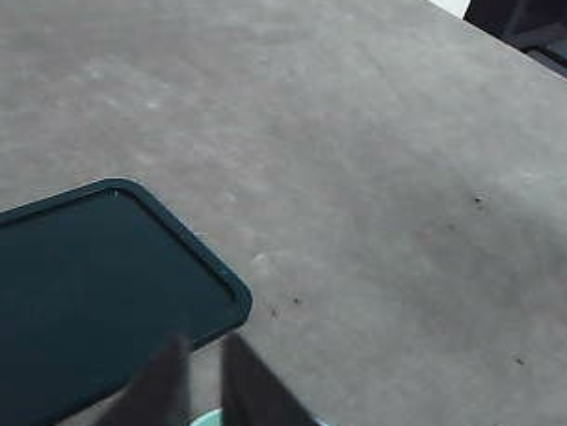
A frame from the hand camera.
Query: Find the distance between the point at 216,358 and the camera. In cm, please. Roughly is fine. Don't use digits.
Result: fifty-five centimetres
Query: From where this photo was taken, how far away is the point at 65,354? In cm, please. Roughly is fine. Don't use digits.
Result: fifty-one centimetres
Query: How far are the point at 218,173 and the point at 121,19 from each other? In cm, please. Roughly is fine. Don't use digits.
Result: twenty-seven centimetres
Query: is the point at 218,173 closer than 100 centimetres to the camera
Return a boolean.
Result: true
